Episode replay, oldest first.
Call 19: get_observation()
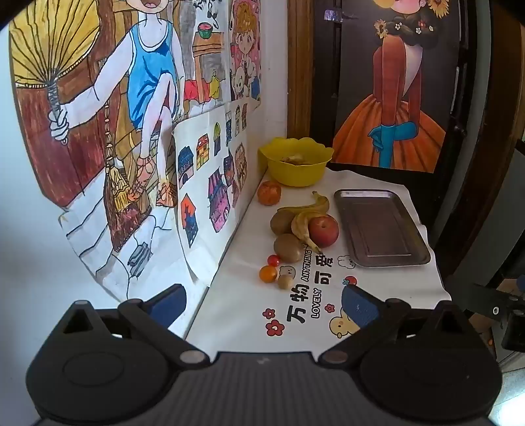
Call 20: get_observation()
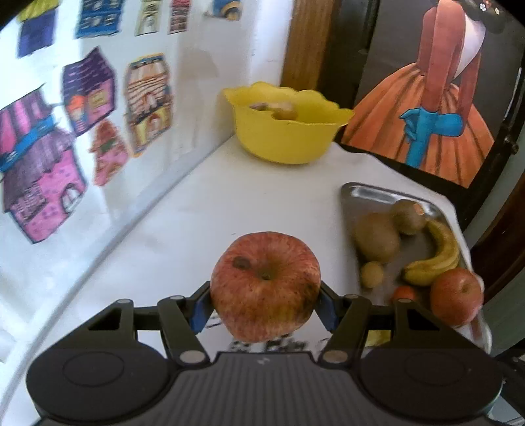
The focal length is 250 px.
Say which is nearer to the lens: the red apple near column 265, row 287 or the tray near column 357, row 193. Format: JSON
{"result": "red apple"}
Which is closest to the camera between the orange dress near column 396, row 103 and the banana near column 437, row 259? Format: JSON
{"result": "banana"}
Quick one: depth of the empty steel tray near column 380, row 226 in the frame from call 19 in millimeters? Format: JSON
{"result_mm": 567}
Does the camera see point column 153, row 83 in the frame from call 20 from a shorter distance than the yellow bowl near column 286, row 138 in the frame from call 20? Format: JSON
{"result": true}
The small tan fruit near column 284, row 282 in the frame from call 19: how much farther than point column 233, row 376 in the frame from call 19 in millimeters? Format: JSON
{"result_mm": 375}
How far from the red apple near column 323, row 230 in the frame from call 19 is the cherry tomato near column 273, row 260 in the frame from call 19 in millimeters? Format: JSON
{"result_mm": 121}
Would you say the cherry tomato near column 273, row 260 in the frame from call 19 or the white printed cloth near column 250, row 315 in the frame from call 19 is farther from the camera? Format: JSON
{"result": "cherry tomato"}
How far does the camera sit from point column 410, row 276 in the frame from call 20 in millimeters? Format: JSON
{"result_mm": 243}
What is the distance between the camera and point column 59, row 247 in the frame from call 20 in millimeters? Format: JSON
{"result_mm": 151}
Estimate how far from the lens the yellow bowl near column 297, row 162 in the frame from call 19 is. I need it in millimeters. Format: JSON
{"result_mm": 645}
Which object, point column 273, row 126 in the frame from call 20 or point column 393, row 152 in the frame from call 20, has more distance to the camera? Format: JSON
{"result": "point column 393, row 152 in the frame from call 20"}
